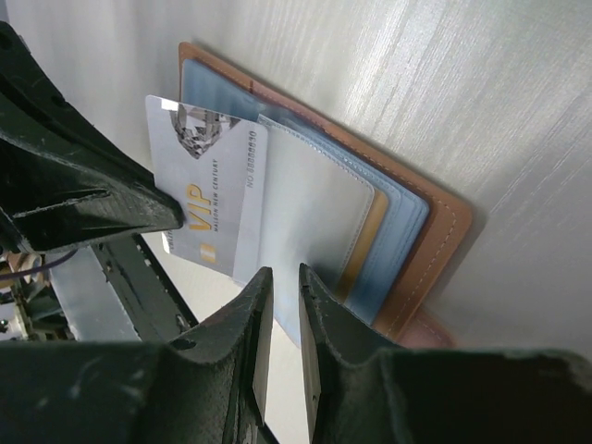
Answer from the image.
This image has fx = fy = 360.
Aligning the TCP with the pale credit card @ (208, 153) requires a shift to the left.
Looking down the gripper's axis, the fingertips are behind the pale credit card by 1.5in.
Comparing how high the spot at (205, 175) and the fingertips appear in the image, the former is higher.
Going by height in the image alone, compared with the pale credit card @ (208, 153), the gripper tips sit lower.
